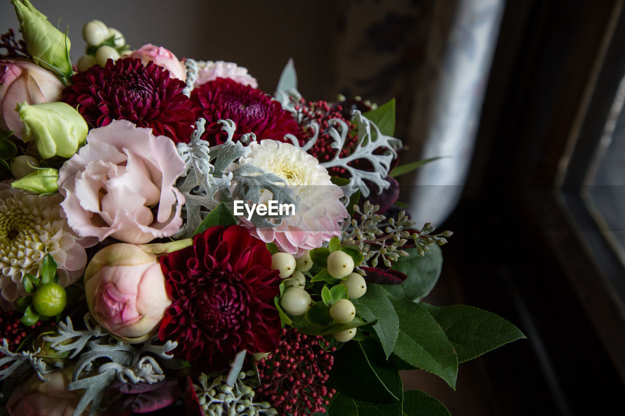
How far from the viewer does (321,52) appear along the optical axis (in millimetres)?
1036

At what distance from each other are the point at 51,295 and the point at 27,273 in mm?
28

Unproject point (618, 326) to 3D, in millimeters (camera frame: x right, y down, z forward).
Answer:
(632, 246, 896)

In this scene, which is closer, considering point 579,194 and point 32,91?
point 32,91

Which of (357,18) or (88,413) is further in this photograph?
(357,18)

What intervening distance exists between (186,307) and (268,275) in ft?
0.19

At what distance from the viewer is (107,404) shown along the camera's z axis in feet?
0.98

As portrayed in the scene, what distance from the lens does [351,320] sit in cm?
29

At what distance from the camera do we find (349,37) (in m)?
1.05

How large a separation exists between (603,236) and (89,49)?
1095 millimetres

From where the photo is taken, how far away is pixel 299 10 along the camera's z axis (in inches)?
34.0

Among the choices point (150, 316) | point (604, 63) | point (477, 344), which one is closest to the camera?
point (150, 316)

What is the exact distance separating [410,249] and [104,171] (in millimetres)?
287

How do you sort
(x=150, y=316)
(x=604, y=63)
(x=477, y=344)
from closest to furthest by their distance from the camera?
(x=150, y=316)
(x=477, y=344)
(x=604, y=63)

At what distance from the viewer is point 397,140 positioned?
1.40 ft

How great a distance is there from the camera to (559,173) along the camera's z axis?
1.12 meters

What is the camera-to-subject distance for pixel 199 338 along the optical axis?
11.7 inches

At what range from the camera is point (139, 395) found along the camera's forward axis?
11.5 inches

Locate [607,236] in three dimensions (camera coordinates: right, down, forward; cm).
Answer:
(68, 7, 100)

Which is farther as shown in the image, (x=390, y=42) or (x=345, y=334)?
(x=390, y=42)

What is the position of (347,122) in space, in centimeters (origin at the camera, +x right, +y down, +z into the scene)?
(3, -8, 42)

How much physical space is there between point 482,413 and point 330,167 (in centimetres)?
61

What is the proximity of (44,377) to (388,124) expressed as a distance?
1.28 ft
